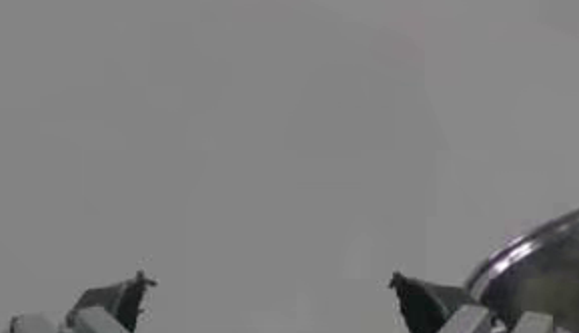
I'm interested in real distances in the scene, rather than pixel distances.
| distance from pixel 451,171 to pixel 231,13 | 259 mm. |
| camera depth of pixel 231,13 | 592 mm. |
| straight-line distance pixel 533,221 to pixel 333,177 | 210 mm. |
